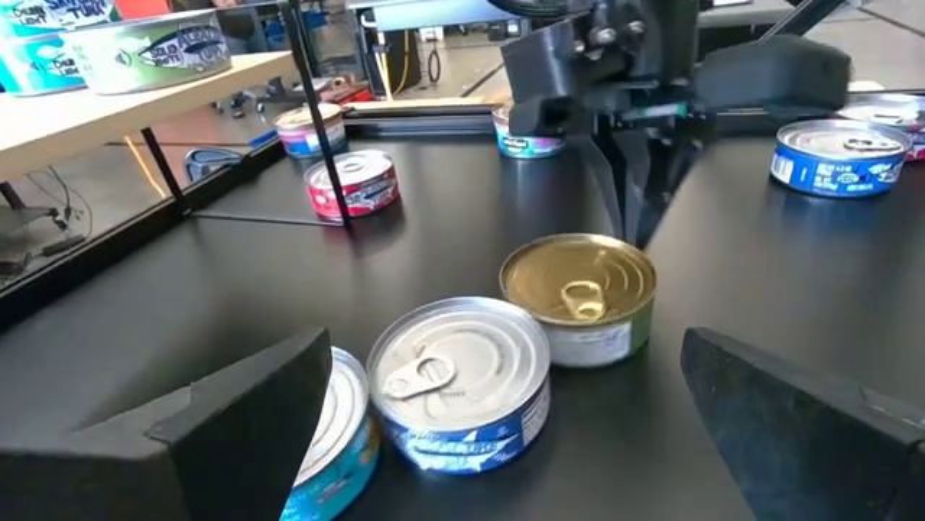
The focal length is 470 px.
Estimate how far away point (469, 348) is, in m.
0.222
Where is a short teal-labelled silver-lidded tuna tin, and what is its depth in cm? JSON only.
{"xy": [341, 456], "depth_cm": 18.4}
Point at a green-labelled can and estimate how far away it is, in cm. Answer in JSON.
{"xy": [162, 51], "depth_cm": 26.9}
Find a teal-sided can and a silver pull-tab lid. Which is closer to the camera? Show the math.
Teal-sided can: at (39, 71), depth ≈ 30.1 cm
Silver pull-tab lid: at (406, 382), depth ≈ 21.1 cm
Depths: 21.1 < 30.1
Answer: silver pull-tab lid
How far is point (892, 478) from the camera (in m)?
0.060
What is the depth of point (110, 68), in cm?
26.7
